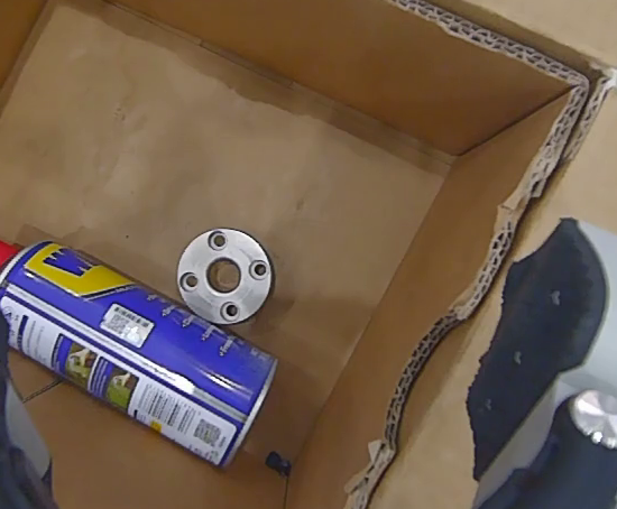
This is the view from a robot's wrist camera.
**How far away from the viewer does the surface at [95, 302] sit?**
roughly 11.0 inches

**If I'm looking through this camera, how far away is the surface at [323, 151]?**
roughly 13.0 inches

**Camera distance of the surface at [554, 182]?**
roughly 7.2 inches

**How much farther away does the surface at [106, 95] sit than the surface at [471, 141]?**
roughly 1.8 inches

**Which is at less depth: the surface at [395, 382] or the surface at [521, 367]?**
the surface at [521, 367]

